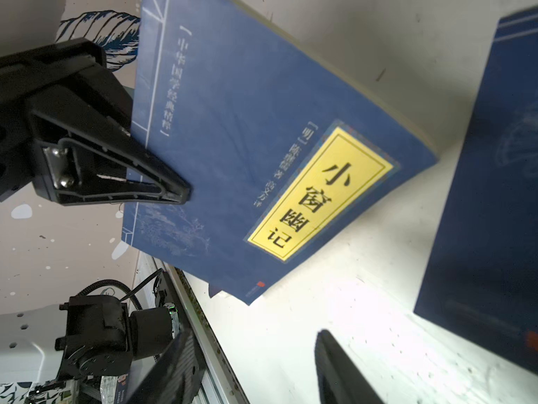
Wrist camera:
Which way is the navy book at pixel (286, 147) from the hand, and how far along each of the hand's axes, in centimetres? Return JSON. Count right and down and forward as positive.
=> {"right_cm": 1.4, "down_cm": -6.3, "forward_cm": 4.5}
